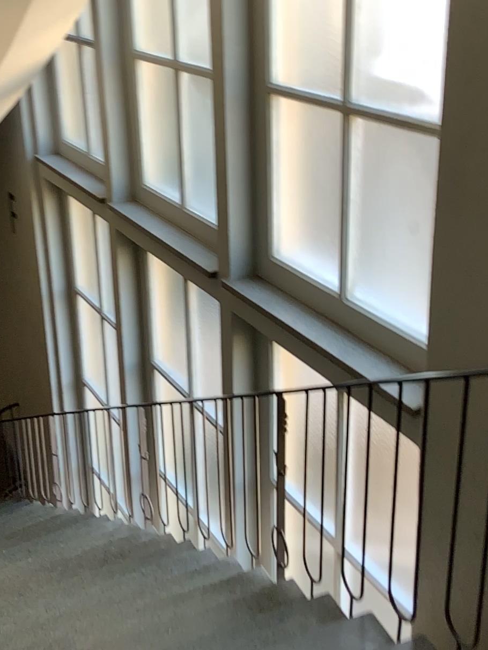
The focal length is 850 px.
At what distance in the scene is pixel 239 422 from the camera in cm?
406

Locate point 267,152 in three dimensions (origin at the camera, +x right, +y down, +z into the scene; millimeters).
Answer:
(111, -818, 4003)

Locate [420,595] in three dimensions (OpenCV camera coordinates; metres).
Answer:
(0.54, 0.81, 2.64)

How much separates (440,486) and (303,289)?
1519 millimetres

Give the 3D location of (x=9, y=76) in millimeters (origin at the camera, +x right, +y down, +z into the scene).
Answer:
(-1359, -1443, 4910)

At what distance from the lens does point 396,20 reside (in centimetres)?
307

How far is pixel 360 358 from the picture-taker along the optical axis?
352 cm

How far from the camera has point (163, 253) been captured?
4.96 metres

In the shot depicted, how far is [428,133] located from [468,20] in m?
0.75

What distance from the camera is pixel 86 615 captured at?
12.3 feet

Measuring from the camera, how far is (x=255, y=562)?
3968mm

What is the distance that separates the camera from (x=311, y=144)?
3.72 metres

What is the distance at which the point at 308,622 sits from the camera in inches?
122

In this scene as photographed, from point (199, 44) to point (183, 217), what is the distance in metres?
1.01

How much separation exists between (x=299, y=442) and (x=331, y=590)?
1.85 ft

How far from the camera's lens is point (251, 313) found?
422 cm
